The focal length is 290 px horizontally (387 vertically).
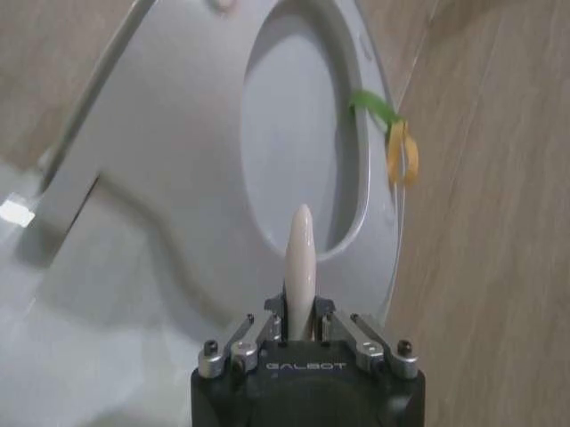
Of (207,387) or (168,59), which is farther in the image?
(168,59)

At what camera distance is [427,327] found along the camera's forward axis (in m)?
0.66

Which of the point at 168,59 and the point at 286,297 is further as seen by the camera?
the point at 168,59

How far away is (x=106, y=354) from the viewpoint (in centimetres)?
24.3

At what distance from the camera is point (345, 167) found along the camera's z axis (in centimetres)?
45.8

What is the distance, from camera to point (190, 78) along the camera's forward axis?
0.25 metres

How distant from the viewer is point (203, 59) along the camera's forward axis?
25.8 cm

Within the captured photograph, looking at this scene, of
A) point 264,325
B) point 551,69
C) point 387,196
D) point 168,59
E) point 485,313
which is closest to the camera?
point 264,325

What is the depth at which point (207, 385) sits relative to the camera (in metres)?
0.11

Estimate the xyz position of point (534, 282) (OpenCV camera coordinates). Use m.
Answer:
(0.477, 0.092, 0.546)

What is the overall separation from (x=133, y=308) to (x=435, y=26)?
1202mm

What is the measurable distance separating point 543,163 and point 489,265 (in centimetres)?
20.5

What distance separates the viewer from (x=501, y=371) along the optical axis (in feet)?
1.74

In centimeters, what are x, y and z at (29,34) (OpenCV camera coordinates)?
(-42.2, -22.9, 47.7)

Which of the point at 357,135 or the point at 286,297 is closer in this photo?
the point at 286,297

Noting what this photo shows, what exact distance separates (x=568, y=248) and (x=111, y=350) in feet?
2.41

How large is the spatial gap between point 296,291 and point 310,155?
0.27m

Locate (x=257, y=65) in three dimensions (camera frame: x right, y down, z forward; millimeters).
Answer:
(-37, -151, 380)

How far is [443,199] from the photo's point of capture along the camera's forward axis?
754 mm

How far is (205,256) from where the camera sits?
0.28 m

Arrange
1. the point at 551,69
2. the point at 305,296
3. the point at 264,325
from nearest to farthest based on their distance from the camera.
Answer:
the point at 264,325, the point at 305,296, the point at 551,69

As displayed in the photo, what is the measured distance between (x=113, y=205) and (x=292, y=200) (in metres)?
0.22

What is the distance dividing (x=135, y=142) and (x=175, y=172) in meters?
0.04
